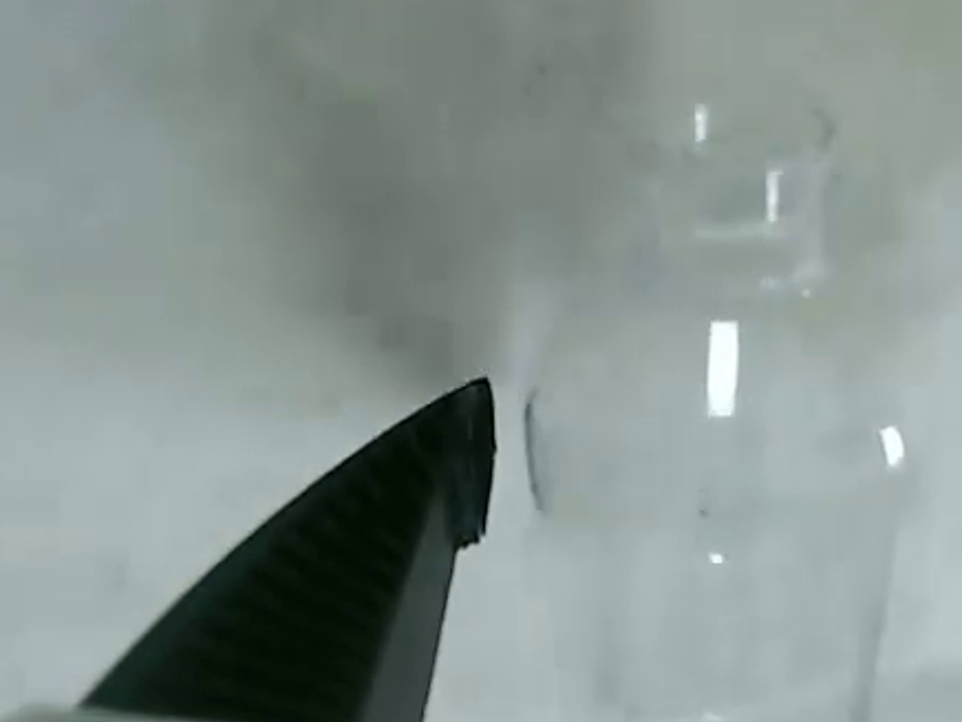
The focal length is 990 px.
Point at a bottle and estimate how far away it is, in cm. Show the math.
Pixel: (718, 458)
Edges: (530, 472), (903, 472)
Span in pixels = 903 − 530 = 373 px
Physical span ≈ 5.5 cm
Depth = focal length × physical span / span in pixels = 990 × 5.5 / 373 = 14.6 cm
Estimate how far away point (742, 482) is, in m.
0.14
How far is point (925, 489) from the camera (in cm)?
14.7
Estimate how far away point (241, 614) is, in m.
0.09
